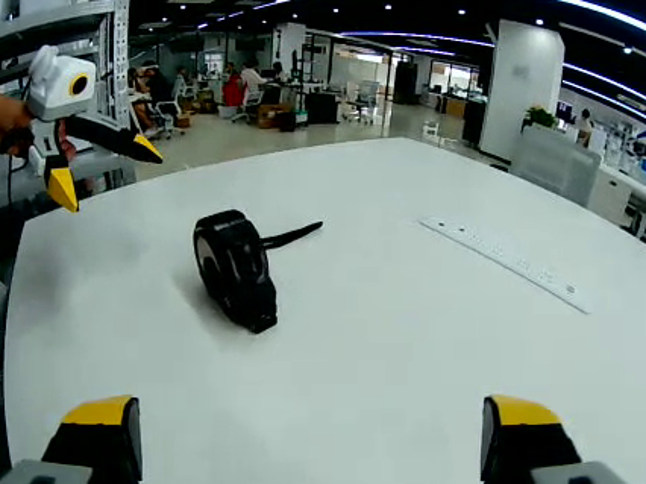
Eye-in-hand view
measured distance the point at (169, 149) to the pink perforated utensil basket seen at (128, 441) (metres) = no pink perforated utensil basket visible
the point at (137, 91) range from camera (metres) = 3.49
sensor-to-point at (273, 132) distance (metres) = 4.33
